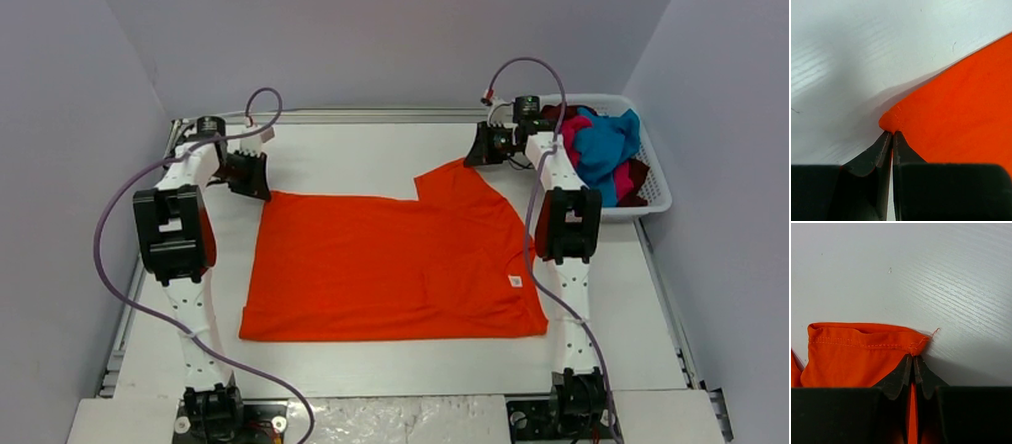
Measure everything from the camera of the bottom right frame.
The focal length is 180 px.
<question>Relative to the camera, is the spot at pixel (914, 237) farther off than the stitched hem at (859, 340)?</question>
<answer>no</answer>
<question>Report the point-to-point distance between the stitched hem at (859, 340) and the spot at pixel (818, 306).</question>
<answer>approximately 7.7 cm</answer>
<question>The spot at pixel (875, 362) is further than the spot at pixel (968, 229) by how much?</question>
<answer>approximately 4.7 cm</answer>
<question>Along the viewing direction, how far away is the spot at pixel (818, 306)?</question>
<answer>approximately 21.2 cm</answer>
